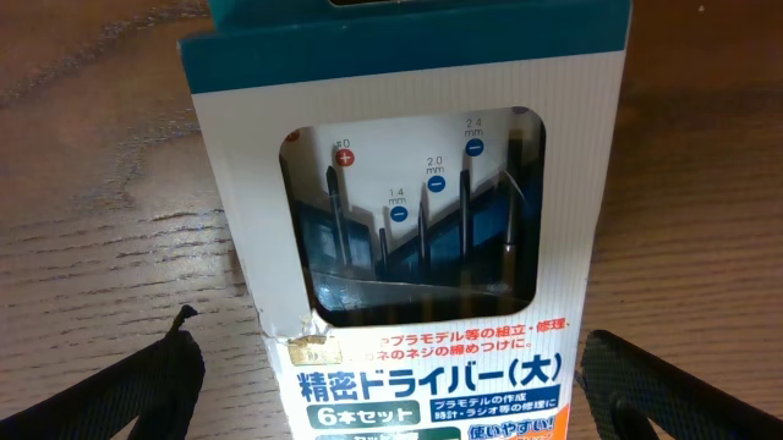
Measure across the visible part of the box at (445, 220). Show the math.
Actual size: about 7.4 cm
Edges: (229, 220), (596, 220)
Size in pixels = 596 - 229 = 367 px
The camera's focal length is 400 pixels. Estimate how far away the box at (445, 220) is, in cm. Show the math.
Depth = focal length * actual size / size in pixels = 400 * 7.4 / 367 = 8.1 cm
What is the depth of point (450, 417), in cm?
10.2
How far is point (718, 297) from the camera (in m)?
0.118
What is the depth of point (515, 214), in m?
0.090
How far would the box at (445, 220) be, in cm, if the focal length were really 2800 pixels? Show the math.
Depth = focal length * actual size / size in pixels = 2800 * 7.4 / 367 = 56.5 cm
